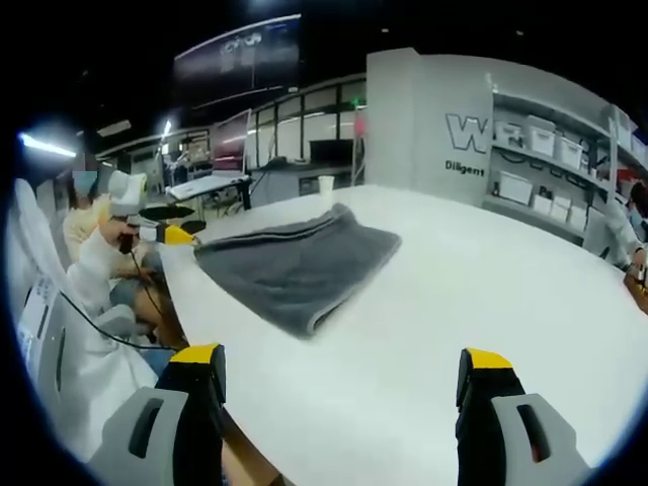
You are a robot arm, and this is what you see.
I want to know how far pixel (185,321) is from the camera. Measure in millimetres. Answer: around 244 mm
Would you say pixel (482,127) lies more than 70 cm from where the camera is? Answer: yep
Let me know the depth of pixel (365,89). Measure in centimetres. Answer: around 287.0 cm
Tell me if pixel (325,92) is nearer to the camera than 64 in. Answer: nope
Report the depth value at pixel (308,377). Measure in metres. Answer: around 0.193 m
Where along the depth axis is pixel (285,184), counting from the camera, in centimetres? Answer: around 237.6 cm
